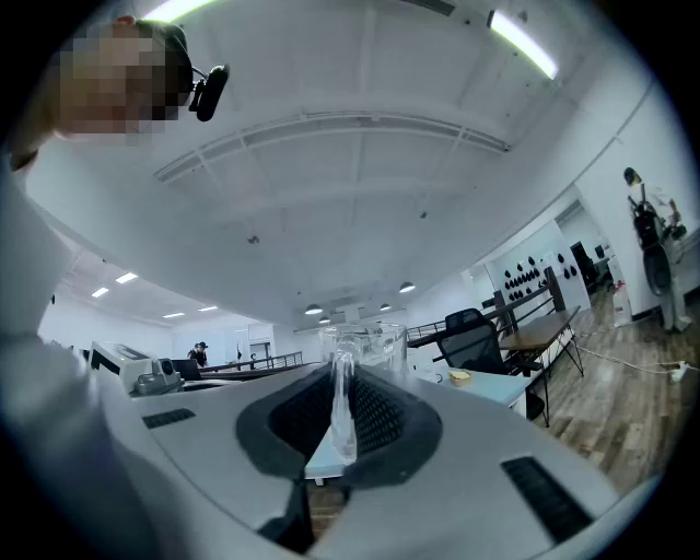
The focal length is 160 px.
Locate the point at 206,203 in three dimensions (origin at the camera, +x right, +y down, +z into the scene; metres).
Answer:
(-2.216, -1.166, 1.947)

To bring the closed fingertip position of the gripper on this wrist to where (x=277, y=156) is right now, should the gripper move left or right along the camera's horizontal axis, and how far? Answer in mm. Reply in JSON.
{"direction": "left", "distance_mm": 968}

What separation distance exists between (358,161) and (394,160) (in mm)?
585

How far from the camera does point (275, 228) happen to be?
2.951m

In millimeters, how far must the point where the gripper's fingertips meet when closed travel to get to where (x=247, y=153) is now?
2611

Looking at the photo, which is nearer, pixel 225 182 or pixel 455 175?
pixel 225 182

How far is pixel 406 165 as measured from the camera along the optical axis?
2.344 m

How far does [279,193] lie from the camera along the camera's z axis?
2.369 meters

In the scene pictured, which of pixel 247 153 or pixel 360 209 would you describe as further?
pixel 360 209

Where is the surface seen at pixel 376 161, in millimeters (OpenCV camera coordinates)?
(420, -1816, 2210)

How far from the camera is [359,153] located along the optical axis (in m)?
2.050

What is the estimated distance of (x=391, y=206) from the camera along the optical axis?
312.2 centimetres

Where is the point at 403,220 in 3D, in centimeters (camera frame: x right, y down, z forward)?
(123.8, -136.2, 360.0)

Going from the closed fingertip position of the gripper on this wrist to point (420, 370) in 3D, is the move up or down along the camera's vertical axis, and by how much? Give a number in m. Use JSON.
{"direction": "down", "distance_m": 0.388}

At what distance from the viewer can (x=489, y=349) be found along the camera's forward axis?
982mm

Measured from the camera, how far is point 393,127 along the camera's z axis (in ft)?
5.250

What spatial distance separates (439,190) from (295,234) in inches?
122.20

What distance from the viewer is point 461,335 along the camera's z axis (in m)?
1.120

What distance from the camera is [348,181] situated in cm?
247.4

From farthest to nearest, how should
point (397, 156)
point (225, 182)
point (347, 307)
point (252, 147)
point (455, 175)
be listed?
point (347, 307) > point (455, 175) > point (397, 156) > point (225, 182) > point (252, 147)

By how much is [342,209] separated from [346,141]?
1248 mm

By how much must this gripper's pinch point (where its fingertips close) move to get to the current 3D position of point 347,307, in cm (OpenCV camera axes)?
(-8.7, 116.2, 680.4)

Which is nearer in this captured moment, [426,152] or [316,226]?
[426,152]

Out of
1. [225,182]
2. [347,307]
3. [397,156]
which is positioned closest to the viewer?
[225,182]

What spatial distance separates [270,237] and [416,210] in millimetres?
3166

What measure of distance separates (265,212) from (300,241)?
40.91 inches

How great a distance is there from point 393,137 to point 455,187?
190.0 centimetres
